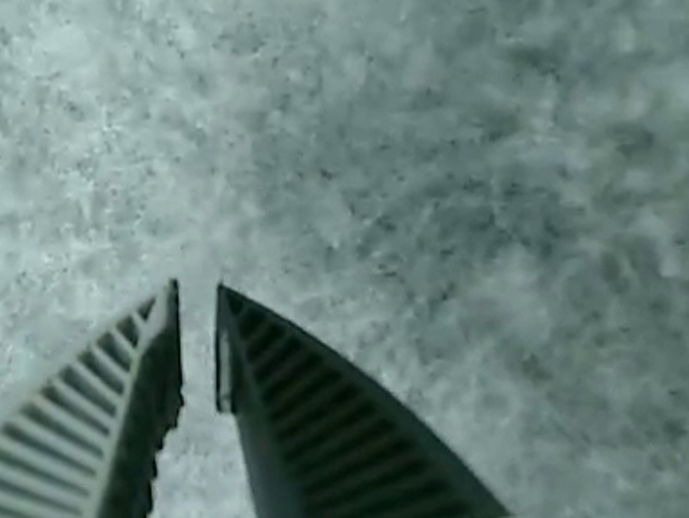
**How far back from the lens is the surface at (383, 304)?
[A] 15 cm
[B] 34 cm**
A

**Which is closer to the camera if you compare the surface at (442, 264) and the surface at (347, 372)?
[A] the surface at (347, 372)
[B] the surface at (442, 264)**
A

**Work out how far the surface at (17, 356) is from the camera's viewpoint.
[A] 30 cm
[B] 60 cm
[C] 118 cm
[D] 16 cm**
D

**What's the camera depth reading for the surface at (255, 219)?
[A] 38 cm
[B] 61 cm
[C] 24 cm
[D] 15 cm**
D

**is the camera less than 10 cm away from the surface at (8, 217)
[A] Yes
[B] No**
B

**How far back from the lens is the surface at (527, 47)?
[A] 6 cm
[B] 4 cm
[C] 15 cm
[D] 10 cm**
C

